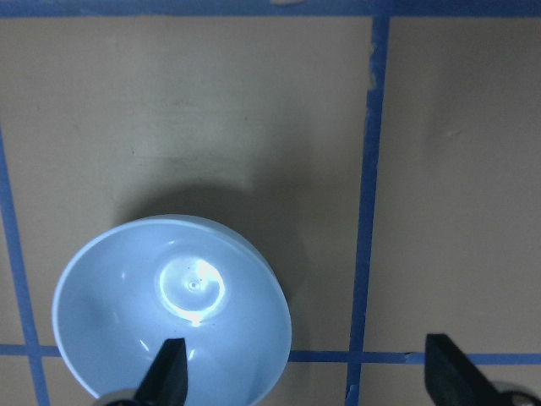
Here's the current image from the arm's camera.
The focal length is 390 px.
1. Which sits further from the lens, the spot at pixel [343, 375] or the spot at pixel [53, 36]?
The spot at pixel [343, 375].
2. Give me the depth of the spot at pixel [41, 271]. Give it in millimetres.
262 millimetres.
3. How far back from the lens is the spot at pixel [390, 228]? Give it in millimetres.
247 millimetres.
4. What's the straight distance from the spot at pixel [53, 36] over to the spot at pixel [6, 79]? Give it in millimetres.
38 millimetres.
5. What's the depth of the spot at pixel [98, 348] in this frame? Give it in millimetres.
237 millimetres.
6. For this image, determine the depth of the spot at pixel [6, 79]. Give it in millimetres.
223 millimetres.
